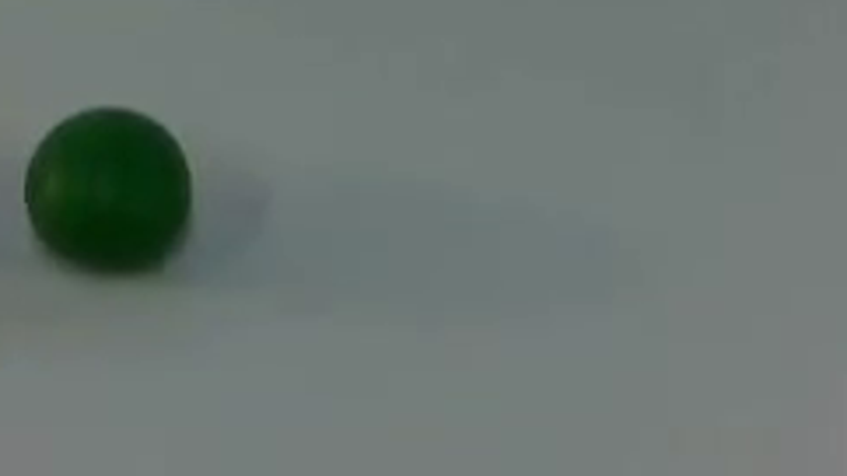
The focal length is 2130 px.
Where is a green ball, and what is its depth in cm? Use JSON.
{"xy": [110, 176], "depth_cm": 55.1}
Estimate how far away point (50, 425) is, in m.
0.542
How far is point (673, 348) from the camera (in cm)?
55.8
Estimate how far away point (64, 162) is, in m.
0.554
